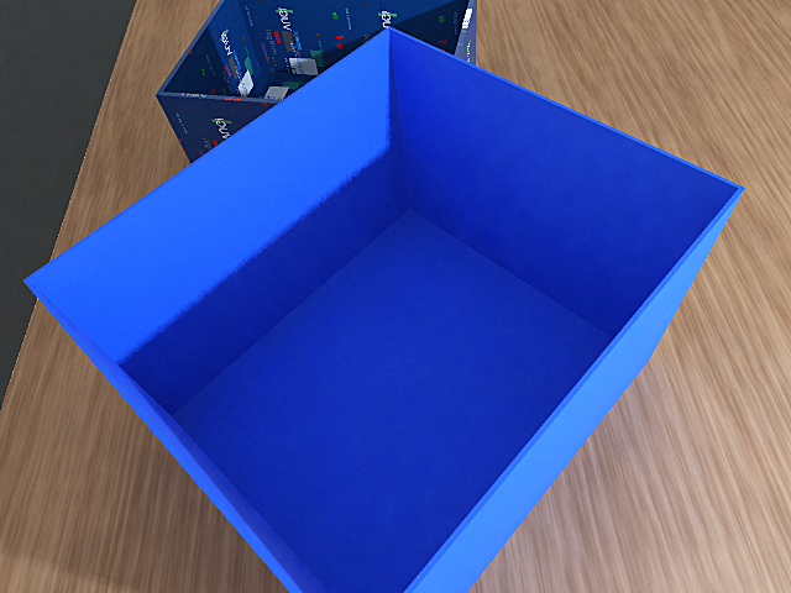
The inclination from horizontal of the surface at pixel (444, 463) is 0 deg.
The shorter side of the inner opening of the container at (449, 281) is 213 millimetres.
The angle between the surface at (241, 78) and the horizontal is 90 deg.
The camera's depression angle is 56 deg.
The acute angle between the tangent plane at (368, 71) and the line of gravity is 0 deg.
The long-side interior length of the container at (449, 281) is 239 millimetres.
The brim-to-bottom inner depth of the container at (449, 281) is 159 millimetres.
